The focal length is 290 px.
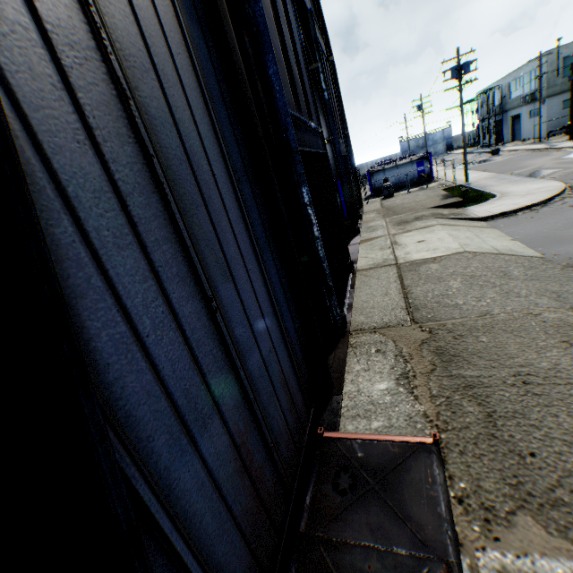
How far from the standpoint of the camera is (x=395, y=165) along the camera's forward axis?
108 ft

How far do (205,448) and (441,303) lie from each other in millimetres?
6786

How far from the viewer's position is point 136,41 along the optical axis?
224 centimetres

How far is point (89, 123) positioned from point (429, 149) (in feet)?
280

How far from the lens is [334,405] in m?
5.04

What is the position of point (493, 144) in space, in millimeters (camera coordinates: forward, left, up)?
(53719, -38862, 26608)

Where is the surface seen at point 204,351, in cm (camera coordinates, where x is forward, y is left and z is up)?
(239, 68, -54)

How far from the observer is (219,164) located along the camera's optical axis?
3.16 meters

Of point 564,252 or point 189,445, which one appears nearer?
point 189,445

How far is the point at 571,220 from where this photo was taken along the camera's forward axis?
11.4m

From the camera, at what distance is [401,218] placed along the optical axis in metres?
16.9

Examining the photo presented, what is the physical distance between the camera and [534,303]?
621 centimetres

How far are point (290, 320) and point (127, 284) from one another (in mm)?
2877

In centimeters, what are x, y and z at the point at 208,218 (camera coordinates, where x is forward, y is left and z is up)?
(277, 76, 65)

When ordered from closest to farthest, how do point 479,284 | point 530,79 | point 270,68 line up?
point 270,68, point 479,284, point 530,79

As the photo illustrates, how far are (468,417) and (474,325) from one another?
2.54 m

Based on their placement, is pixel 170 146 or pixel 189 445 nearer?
pixel 189 445

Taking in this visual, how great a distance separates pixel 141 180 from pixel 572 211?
16.9 metres

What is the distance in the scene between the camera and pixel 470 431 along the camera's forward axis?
3965 millimetres

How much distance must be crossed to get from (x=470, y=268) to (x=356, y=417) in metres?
6.35

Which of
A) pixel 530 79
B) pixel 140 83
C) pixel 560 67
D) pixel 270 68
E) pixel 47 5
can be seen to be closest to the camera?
pixel 47 5

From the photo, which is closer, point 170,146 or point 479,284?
point 170,146

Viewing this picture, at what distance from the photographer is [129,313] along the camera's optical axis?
5.83 feet
